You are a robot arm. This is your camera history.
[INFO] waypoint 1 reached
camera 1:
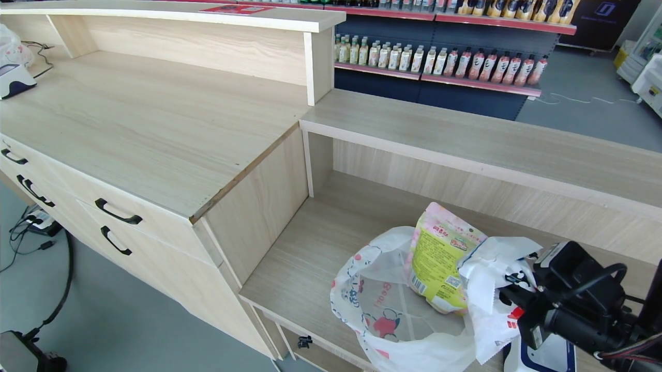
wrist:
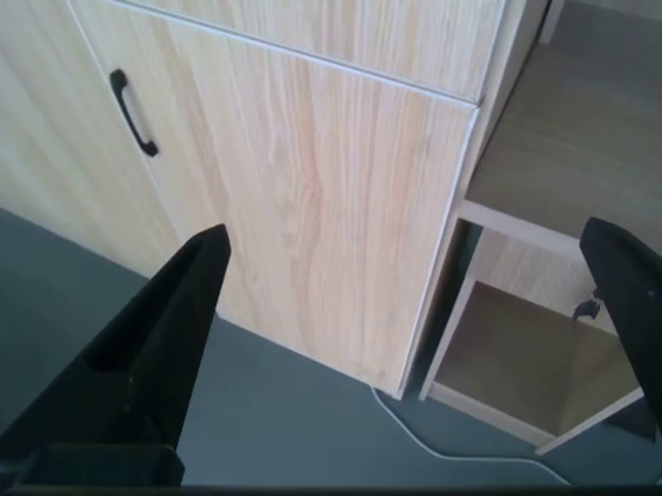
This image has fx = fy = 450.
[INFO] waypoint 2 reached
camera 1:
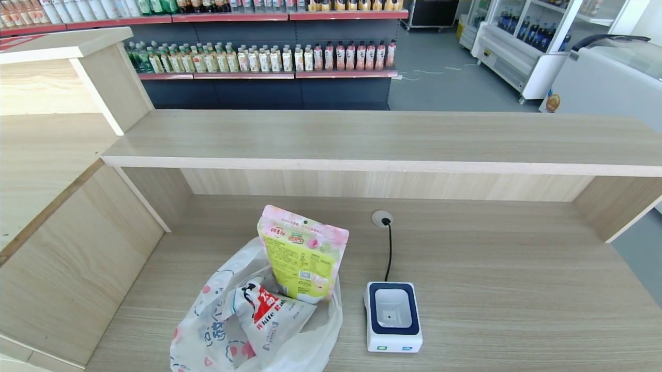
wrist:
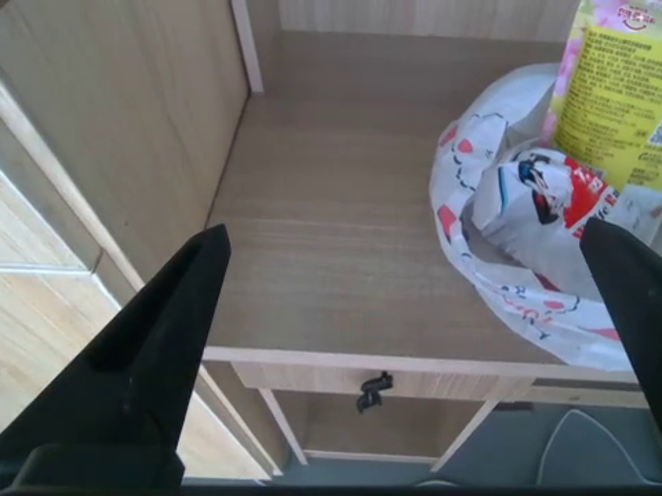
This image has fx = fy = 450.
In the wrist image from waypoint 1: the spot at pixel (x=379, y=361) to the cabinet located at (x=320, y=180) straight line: 18 inches
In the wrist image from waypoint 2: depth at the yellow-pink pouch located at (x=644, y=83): 14 inches
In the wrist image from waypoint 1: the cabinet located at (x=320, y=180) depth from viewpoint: 21 inches
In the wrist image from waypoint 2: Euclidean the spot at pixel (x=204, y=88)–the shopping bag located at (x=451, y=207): 10 inches
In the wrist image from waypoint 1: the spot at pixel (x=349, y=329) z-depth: 32 inches
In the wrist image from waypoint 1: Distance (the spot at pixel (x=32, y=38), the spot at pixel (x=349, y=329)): 25 inches
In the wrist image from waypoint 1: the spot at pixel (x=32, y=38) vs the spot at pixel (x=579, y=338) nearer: the spot at pixel (x=32, y=38)
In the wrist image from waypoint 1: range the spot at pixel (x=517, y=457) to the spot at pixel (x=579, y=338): 12 inches
